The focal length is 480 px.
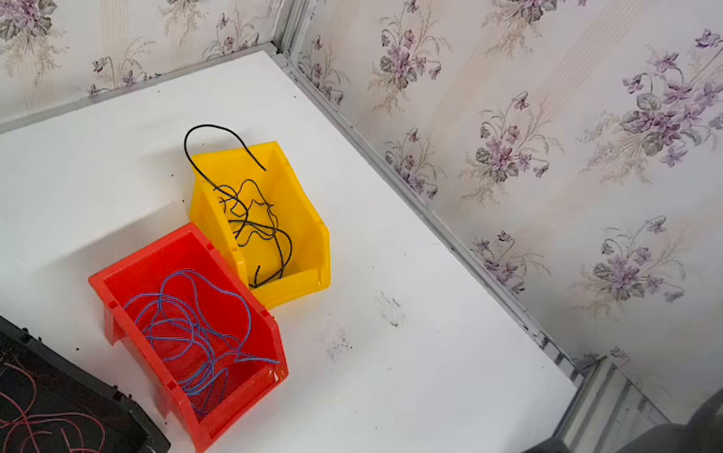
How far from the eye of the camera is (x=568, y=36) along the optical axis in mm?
658

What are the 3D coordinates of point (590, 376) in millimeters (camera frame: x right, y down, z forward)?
(338, 212, 743)

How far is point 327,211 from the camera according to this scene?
0.69m

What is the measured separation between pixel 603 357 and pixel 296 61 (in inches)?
27.73

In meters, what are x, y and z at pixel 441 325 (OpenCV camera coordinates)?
(0.106, 0.130, 0.670)

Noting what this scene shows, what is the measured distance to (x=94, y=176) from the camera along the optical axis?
0.57m

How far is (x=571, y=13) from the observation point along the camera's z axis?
0.65 meters

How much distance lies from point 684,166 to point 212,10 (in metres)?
0.67

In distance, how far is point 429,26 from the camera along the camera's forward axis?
2.475 feet

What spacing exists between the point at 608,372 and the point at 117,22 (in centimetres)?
83.8

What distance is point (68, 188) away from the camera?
0.54m

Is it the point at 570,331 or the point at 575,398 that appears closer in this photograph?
the point at 575,398

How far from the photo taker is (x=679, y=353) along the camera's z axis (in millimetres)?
716

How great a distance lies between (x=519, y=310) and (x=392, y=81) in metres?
0.41

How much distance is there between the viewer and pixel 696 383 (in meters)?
0.72

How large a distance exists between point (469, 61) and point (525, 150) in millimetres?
148

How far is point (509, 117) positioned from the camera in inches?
29.02

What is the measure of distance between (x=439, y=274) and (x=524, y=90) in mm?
267

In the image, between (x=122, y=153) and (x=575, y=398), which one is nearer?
(x=122, y=153)

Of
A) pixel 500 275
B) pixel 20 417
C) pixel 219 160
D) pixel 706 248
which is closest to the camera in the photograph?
pixel 20 417

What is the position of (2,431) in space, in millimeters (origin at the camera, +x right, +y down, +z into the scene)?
(-318, 170, 386)

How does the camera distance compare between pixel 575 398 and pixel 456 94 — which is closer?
pixel 575 398

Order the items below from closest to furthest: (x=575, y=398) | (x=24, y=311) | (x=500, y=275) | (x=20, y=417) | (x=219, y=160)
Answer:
(x=20, y=417), (x=24, y=311), (x=219, y=160), (x=575, y=398), (x=500, y=275)
